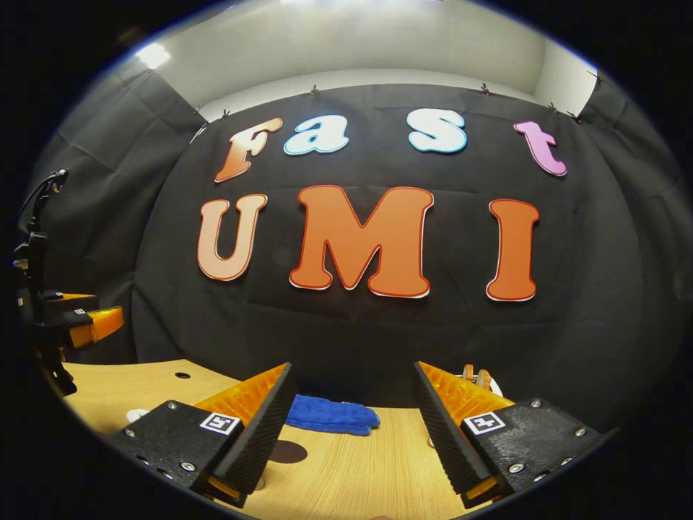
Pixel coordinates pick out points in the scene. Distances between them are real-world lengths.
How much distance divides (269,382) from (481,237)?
577mm

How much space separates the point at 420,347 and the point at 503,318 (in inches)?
8.77

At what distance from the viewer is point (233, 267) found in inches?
24.79

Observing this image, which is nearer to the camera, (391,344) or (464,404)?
(464,404)

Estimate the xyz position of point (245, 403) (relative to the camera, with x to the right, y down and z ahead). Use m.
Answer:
(-0.052, 0.081, 0.088)

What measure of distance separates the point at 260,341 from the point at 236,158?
822mm

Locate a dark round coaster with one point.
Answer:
[288,452]

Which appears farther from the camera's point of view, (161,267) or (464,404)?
(161,267)

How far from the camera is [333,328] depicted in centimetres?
53.8

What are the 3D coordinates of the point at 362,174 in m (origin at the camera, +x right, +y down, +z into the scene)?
(0.047, -0.291, 0.657)

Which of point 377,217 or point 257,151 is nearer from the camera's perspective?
point 377,217

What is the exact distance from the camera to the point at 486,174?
1.915 ft

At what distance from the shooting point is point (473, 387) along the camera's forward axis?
9.5 cm

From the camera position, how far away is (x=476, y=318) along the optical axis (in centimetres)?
47.5

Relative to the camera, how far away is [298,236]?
2.024 ft

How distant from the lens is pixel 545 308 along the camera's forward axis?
432 mm

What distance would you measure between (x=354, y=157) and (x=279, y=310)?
583 millimetres

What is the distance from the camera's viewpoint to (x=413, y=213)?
570 mm
